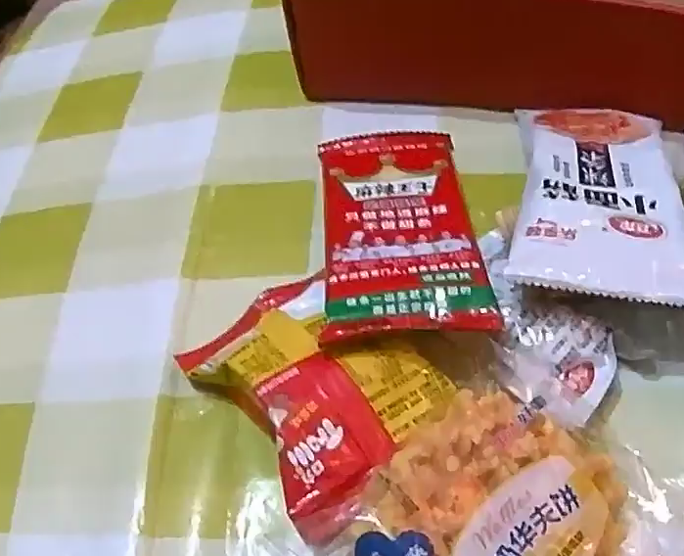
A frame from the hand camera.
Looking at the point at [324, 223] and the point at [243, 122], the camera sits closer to the point at [324, 223].
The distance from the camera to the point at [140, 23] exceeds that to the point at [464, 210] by 7 in.
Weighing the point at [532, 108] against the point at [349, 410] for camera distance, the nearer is the point at [349, 410].
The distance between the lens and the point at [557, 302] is 10 in.
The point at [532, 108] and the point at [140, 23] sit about 10 in from each other.
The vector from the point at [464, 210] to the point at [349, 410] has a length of 4 in.
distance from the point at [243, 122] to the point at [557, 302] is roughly 8 in
